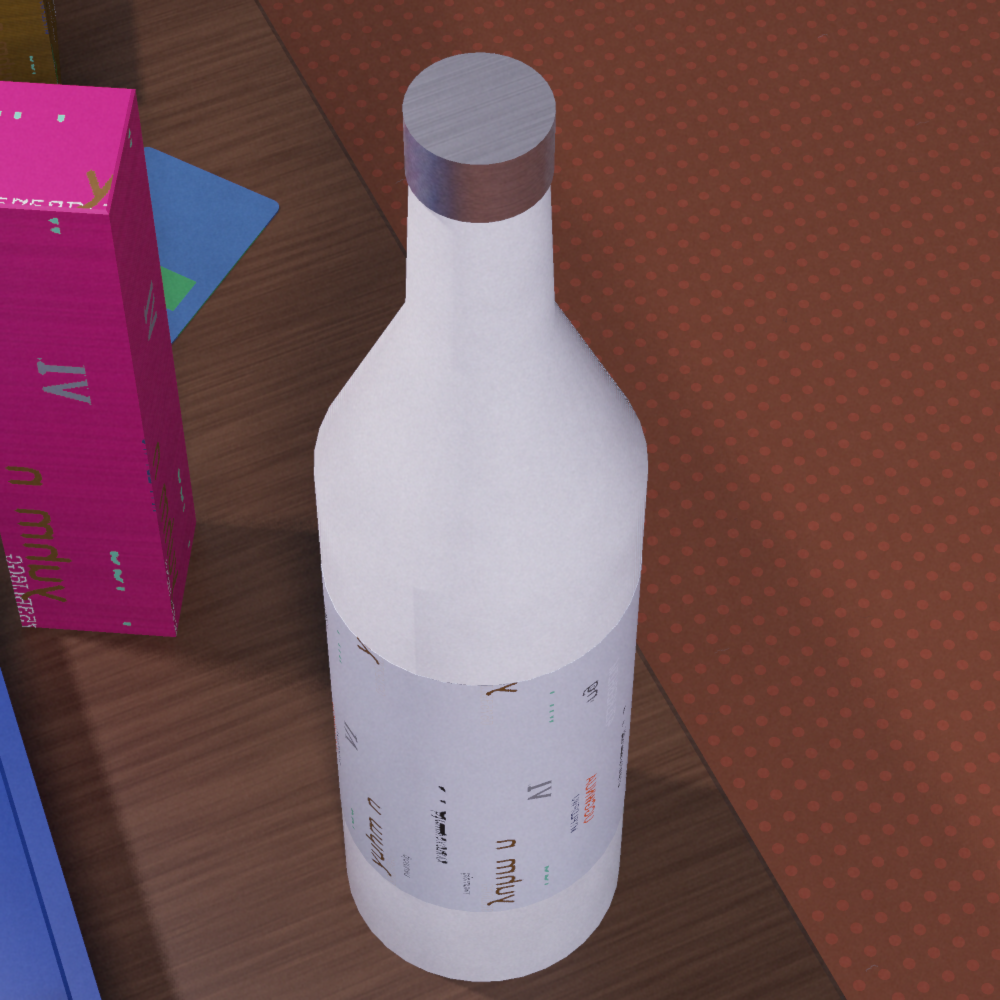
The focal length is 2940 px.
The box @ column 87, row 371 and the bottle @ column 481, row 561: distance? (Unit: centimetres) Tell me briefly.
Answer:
Just about 16 centimetres.
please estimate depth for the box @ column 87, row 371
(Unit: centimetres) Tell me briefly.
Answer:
It's about 76 centimetres away.
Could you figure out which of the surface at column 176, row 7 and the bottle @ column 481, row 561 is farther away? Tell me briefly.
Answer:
Probably the surface at column 176, row 7.
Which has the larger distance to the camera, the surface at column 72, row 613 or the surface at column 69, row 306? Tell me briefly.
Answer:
The surface at column 72, row 613 is deeper.
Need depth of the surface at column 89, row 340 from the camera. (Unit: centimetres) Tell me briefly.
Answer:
Around 75 centimetres.
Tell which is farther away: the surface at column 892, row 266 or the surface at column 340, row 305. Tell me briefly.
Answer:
I'd go with the surface at column 892, row 266.
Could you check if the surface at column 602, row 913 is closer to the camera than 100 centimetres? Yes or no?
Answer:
yes
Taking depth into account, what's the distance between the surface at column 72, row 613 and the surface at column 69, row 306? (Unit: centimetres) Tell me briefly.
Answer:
14 centimetres or so.
